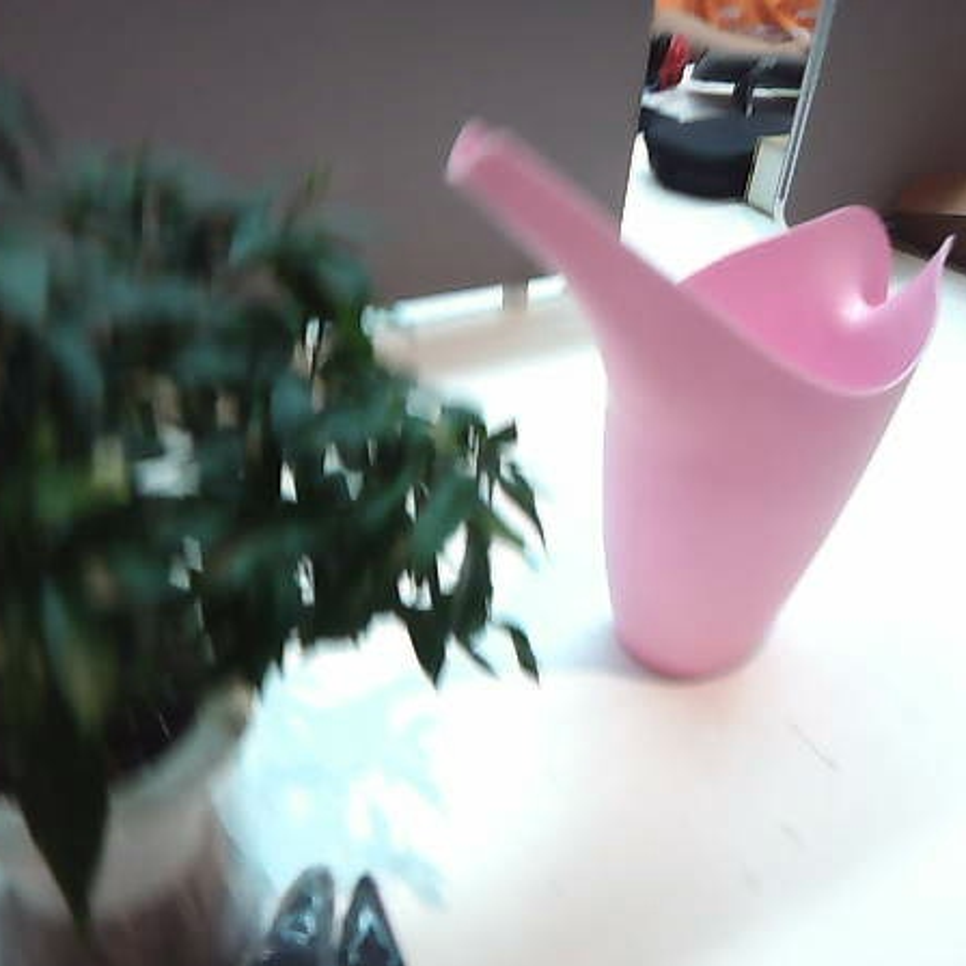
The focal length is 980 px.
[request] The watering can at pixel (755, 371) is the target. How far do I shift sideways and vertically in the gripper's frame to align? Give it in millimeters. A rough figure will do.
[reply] To line the gripper up with the watering can at pixel (755, 371) in its own frame, it should move 128 mm to the right and 52 mm down.
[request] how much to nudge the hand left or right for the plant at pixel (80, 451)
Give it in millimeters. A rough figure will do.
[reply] Laterally, the plant at pixel (80, 451) lies away from the gripper tips by 47 mm to the left.
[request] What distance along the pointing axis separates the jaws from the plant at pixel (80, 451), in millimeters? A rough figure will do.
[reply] In the gripper's forward direction, the gap from the tips to the plant at pixel (80, 451) measures 75 mm.
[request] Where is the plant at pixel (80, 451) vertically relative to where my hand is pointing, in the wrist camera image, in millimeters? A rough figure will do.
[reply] On the wrist cam picture, the plant at pixel (80, 451) is away from where the fingers aim, vertically, by 14 mm up.
